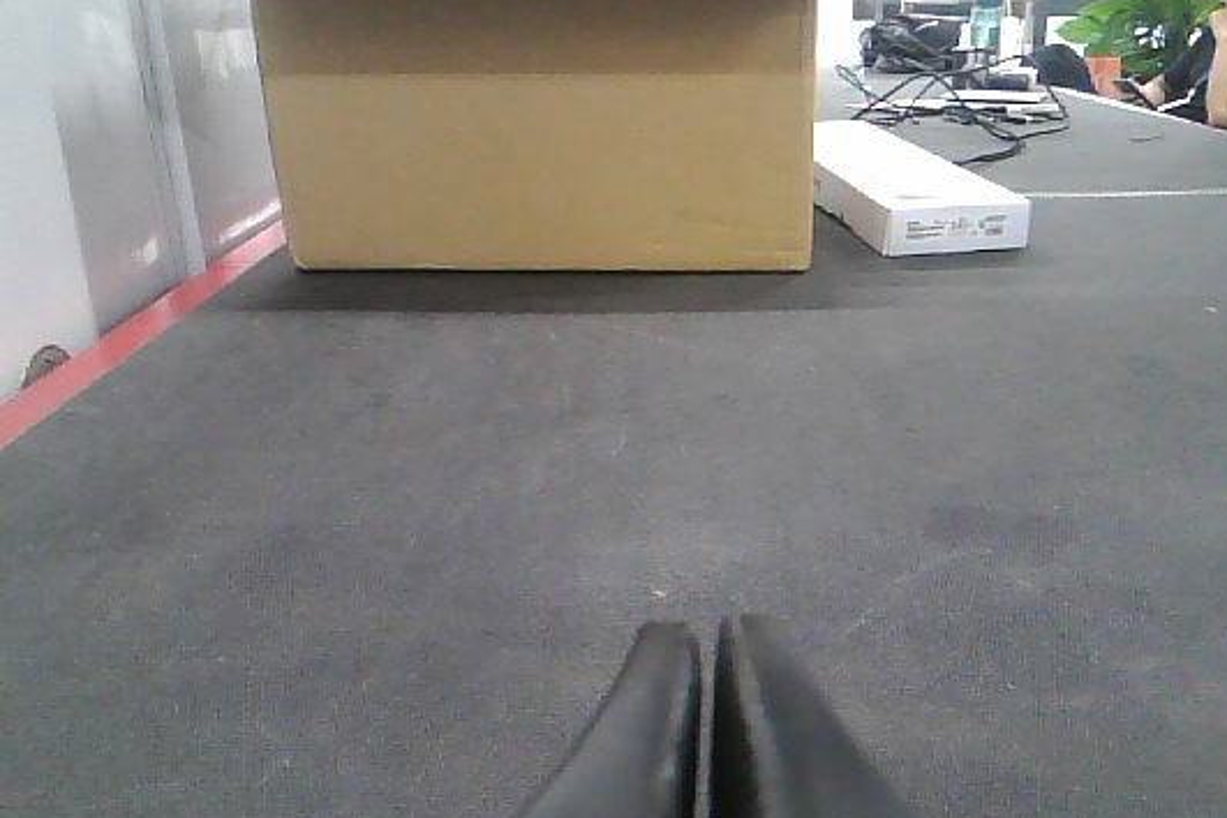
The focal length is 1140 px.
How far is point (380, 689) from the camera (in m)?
0.424
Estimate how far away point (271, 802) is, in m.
0.368
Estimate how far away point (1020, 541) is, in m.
0.531
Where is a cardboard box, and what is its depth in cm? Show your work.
Pixel: (470, 119)
Edges: (269, 120), (812, 120)
Size in pixels = 812 - 269 = 543 px
Actual size ≈ 44.4 cm
Distance = focal length · actual size / size in pixels = 1140 · 44.4 / 543 = 93.2 cm
